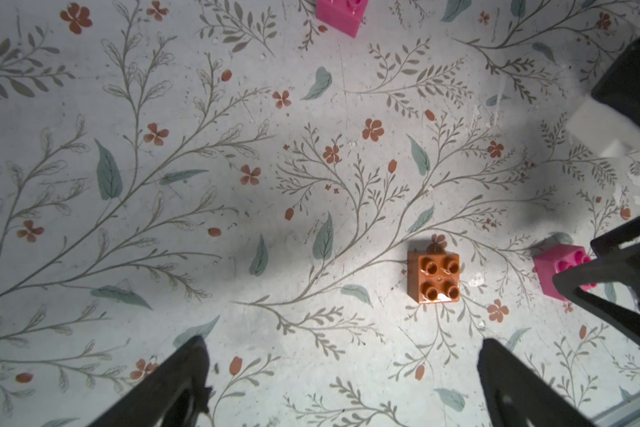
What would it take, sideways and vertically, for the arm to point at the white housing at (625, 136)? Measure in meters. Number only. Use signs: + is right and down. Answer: [0.130, -0.059]
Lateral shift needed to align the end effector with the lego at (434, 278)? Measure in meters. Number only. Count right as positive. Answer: 0.057
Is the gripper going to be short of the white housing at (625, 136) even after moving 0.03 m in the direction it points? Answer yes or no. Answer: Yes.
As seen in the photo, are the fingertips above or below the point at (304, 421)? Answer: Above.
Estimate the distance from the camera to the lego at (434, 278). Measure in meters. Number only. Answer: 0.182
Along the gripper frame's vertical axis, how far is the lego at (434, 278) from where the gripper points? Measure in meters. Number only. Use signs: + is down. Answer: 0.037
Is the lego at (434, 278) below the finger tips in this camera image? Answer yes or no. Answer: No.
